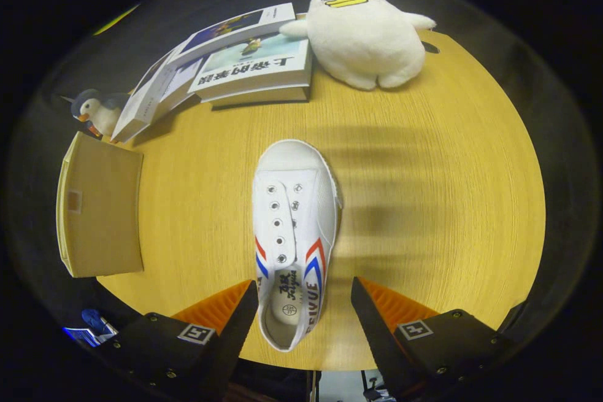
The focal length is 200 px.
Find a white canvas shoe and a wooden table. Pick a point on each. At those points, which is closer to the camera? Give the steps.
White canvas shoe: at (292, 233), depth ≈ 17.6 cm
Wooden table: at (445, 208), depth ≈ 20.0 cm
Comparison: 17.6 < 20.0
Closer: white canvas shoe
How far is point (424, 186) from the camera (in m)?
0.21
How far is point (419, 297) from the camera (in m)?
0.19
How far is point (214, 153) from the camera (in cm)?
27.2
